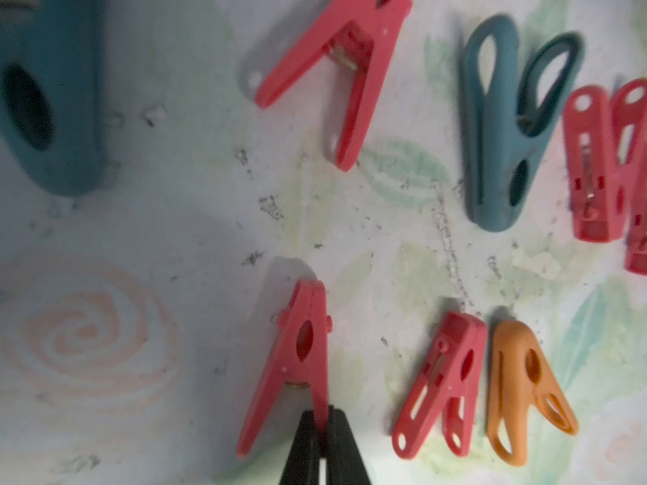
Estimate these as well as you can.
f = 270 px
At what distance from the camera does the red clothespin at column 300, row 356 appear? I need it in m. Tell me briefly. 0.081 meters.
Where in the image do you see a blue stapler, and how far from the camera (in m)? I don't see the blue stapler anywhere in the frame.
